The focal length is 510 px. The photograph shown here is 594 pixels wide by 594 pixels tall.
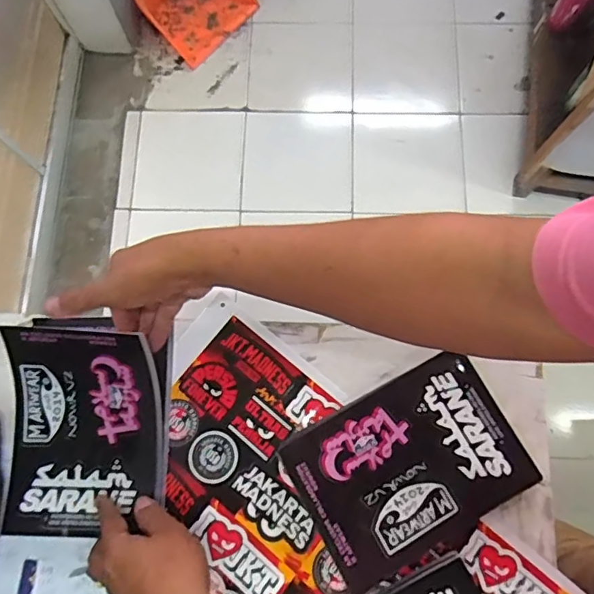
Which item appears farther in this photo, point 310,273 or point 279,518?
point 279,518

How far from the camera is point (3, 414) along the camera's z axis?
1.775ft

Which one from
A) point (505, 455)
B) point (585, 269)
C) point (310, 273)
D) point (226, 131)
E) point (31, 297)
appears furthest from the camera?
point (226, 131)

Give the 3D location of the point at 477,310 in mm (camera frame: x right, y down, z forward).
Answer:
(107, 8, 308)

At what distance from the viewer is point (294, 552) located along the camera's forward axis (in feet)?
1.687

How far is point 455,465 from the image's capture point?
51.1 cm

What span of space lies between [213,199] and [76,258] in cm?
40.5

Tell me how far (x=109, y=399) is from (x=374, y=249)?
32.0 cm

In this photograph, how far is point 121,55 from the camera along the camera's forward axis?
4.872ft

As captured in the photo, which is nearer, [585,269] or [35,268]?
[585,269]

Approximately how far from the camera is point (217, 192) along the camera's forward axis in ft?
4.674

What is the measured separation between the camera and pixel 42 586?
519mm

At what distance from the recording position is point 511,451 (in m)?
0.513

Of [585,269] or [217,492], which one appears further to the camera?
[217,492]

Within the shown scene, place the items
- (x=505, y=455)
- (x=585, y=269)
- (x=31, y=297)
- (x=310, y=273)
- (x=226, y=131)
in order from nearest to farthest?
(x=585, y=269) → (x=310, y=273) → (x=505, y=455) → (x=31, y=297) → (x=226, y=131)

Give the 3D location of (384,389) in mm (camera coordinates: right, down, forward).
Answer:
(89, 93, 529)

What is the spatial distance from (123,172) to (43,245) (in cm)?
29.2

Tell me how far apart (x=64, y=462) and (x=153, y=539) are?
0.159m

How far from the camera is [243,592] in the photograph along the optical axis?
510mm

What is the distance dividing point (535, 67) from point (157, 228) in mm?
1154

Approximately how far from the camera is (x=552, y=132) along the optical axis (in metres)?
1.141

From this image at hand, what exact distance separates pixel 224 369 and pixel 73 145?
3.905 feet

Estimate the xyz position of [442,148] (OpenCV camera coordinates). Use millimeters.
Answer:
(421, -430, 1466)
